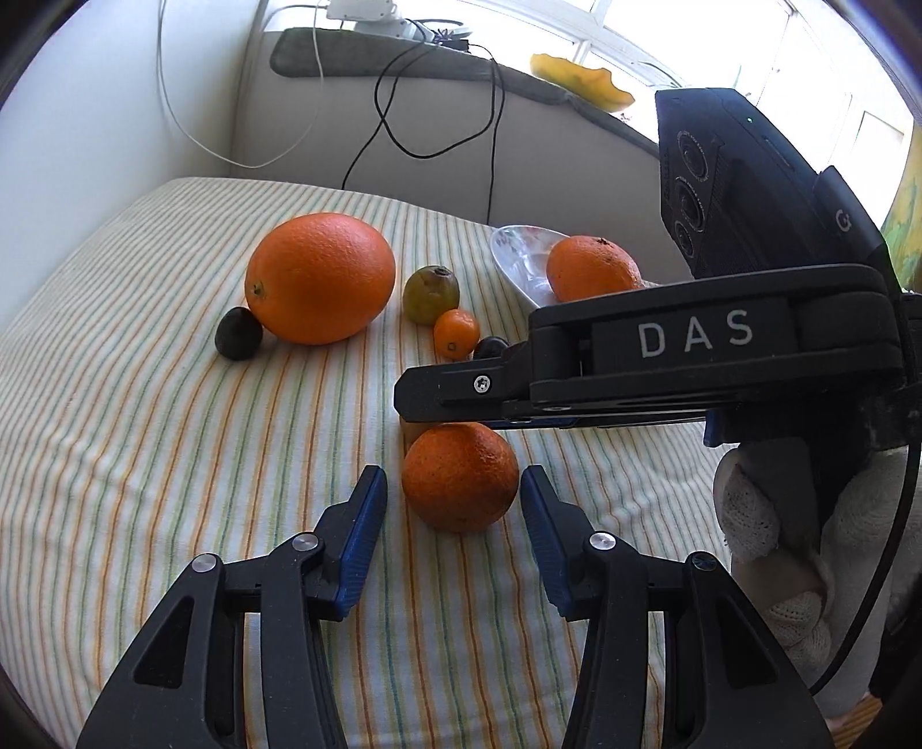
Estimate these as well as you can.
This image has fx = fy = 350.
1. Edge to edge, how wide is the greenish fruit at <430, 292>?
The greenish fruit at <430, 292>: about 3.1 cm.
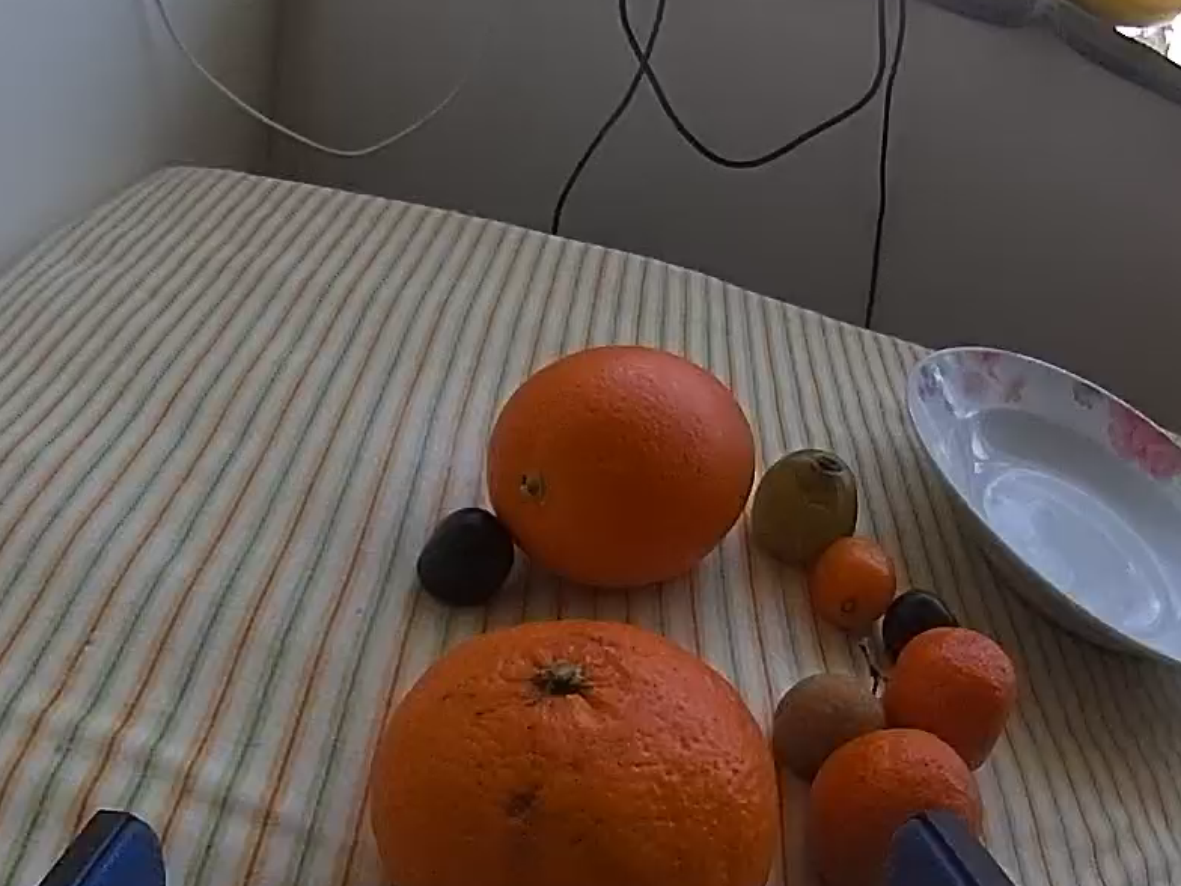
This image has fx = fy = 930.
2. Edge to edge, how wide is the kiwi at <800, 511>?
The kiwi at <800, 511>: about 3.6 cm.
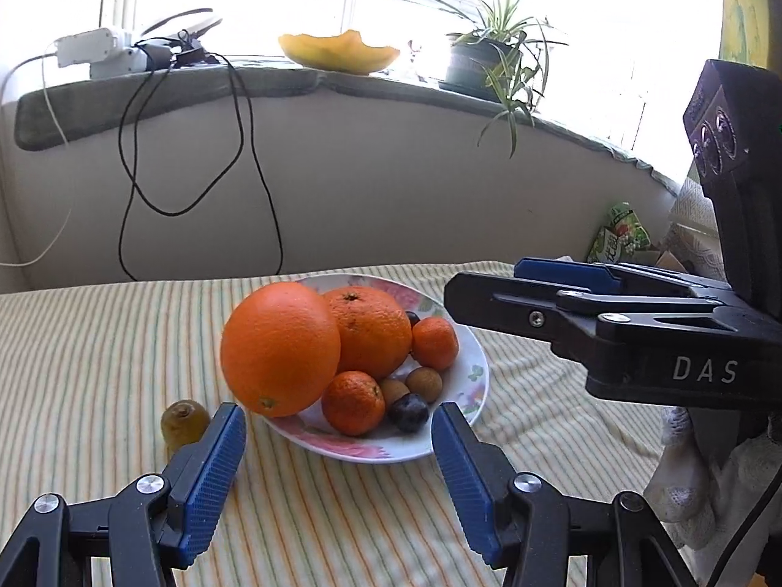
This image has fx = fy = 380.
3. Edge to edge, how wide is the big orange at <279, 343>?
The big orange at <279, 343>: about 6.4 cm.
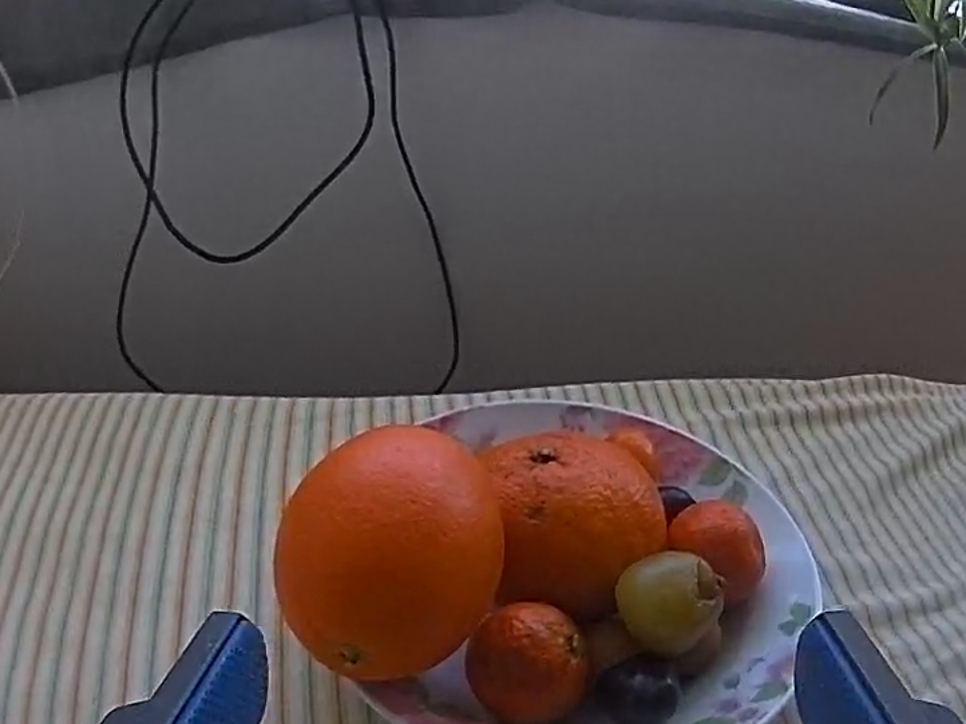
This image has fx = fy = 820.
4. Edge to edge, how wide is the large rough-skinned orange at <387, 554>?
The large rough-skinned orange at <387, 554>: about 6.3 cm.
